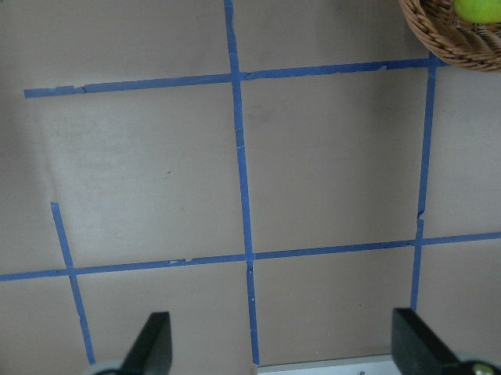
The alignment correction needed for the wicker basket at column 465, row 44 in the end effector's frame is 21.2 cm right and 18.2 cm up.
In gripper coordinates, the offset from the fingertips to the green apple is 21.2 cm right, 20.6 cm up and 22.0 cm forward.
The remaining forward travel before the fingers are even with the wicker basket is 24.3 cm.
